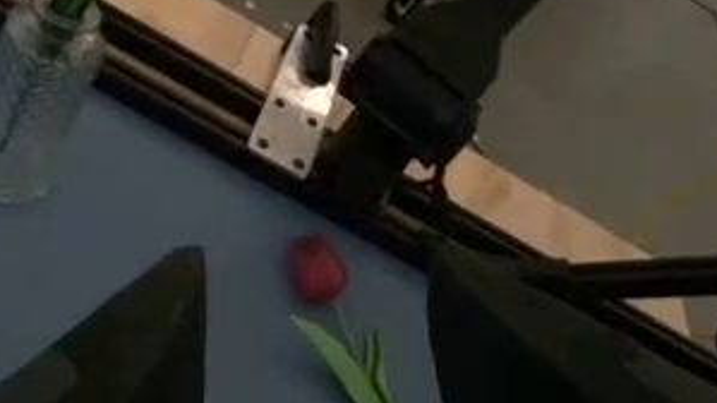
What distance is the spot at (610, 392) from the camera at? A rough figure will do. Its depth is about 7 cm.
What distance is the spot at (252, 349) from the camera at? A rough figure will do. Its depth is about 47 cm.
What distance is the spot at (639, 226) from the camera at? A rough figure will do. Its depth is about 265 cm.
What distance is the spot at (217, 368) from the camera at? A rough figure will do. Its depth is about 45 cm.
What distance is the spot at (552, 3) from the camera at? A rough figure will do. Its depth is about 351 cm.
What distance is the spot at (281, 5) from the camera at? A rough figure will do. Its depth is about 240 cm.
